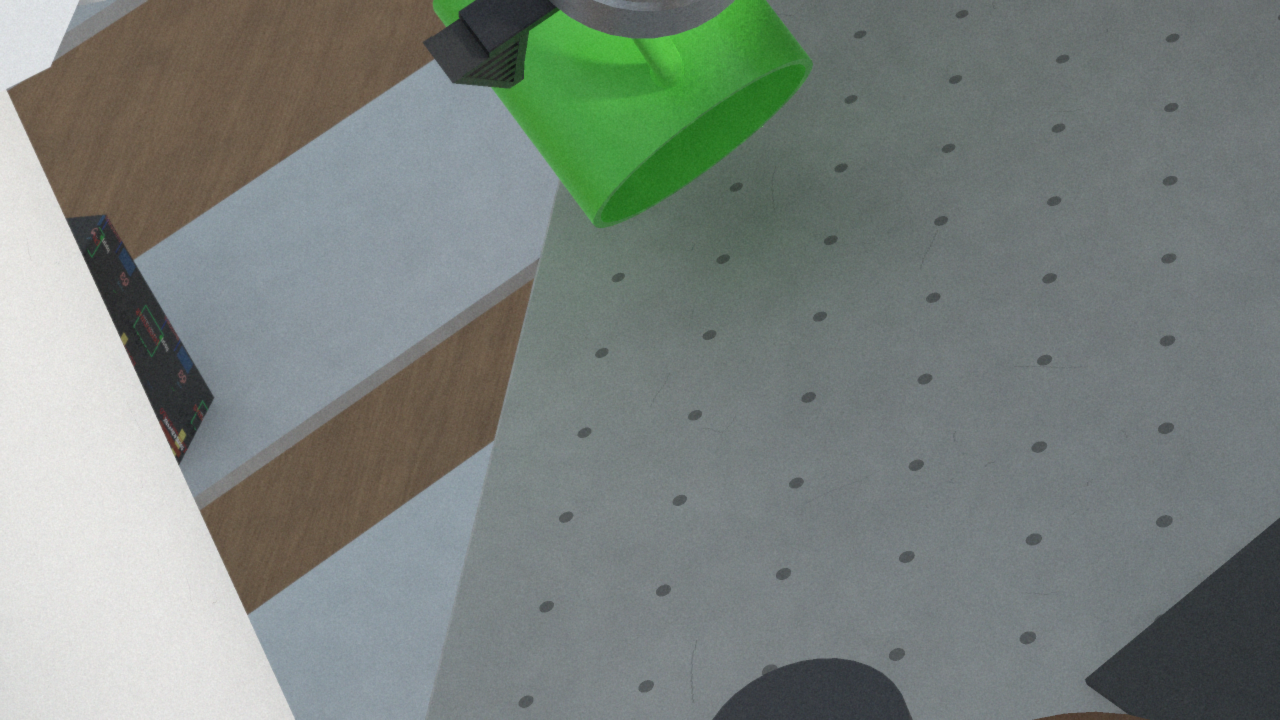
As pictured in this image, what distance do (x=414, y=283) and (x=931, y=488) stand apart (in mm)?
948

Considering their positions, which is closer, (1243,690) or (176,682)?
(176,682)

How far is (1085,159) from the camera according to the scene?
983 mm

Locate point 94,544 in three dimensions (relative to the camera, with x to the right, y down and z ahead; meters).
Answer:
(-0.091, 0.031, 0.500)

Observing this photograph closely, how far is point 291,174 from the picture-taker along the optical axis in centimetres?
194.7

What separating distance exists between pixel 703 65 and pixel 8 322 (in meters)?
0.48

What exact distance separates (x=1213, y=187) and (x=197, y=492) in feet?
2.97

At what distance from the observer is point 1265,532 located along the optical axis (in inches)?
32.74

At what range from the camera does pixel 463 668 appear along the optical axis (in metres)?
0.91

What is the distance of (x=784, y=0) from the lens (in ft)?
3.65

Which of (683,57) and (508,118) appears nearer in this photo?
(683,57)

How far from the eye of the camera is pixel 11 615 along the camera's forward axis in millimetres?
494

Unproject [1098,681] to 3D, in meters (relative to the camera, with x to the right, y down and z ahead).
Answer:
(0.124, 0.087, 0.812)

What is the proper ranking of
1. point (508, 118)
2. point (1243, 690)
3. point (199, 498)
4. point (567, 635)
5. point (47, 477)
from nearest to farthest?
point (47, 477) < point (1243, 690) < point (567, 635) < point (199, 498) < point (508, 118)

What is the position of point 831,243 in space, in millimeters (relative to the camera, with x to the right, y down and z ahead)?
(64, -39, 996)

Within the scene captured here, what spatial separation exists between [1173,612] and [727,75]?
231 mm

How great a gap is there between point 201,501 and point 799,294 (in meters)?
0.82

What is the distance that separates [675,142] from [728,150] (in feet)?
0.06

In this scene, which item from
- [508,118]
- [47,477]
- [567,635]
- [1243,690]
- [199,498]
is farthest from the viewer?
[508,118]

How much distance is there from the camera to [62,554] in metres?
0.50

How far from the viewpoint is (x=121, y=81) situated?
8.968ft

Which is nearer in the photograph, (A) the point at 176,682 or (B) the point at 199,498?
(A) the point at 176,682

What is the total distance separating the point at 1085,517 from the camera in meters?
0.86
